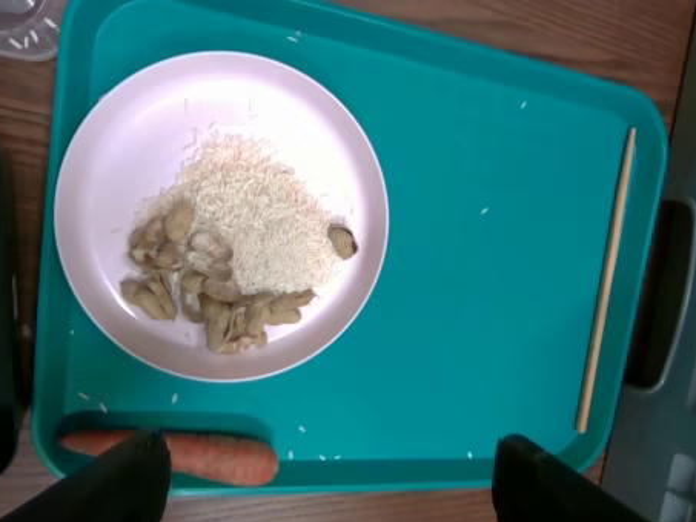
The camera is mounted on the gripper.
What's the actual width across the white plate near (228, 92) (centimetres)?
Around 18.6 centimetres across.

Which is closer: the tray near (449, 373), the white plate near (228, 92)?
The white plate is closer to the camera.

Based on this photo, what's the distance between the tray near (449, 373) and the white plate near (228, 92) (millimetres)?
I get 239 millimetres.

